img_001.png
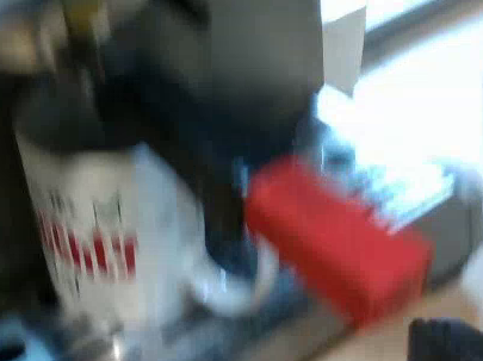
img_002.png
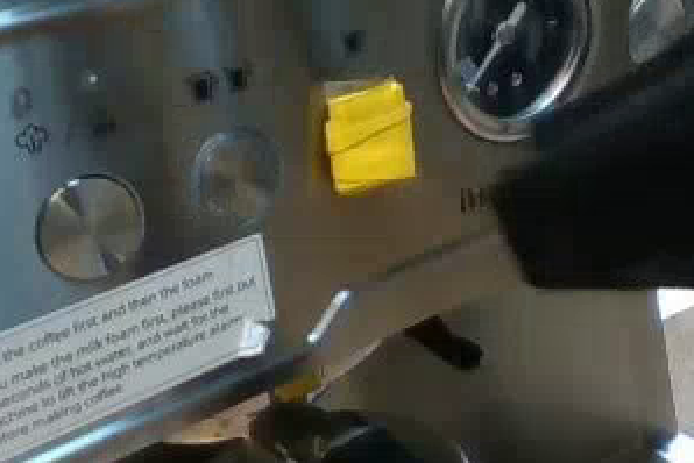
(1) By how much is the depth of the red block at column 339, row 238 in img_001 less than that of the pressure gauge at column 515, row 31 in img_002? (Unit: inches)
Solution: 5.1 inches
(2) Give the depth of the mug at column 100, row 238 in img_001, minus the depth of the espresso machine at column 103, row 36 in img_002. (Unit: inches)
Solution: 2.5 inches
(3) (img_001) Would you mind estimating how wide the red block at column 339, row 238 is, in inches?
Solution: 1.0 inches
